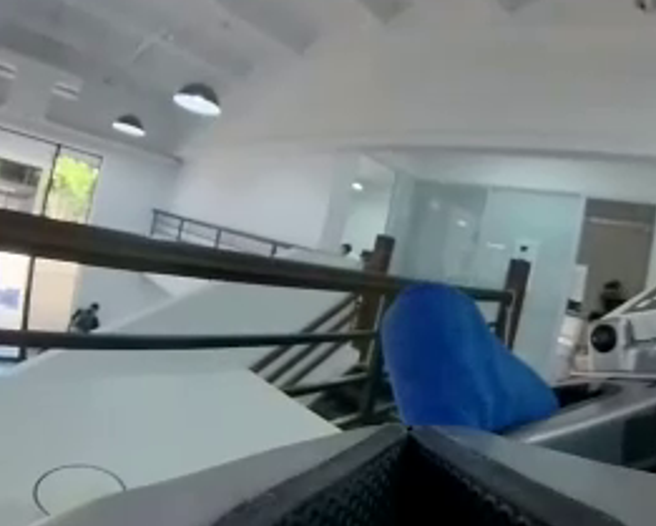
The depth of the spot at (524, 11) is 3.02 m.
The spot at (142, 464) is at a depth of 0.52 m.
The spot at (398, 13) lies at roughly 3.99 m from the camera.
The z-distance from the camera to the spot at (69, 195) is 5.97 m.
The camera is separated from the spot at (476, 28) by 3.35 m.
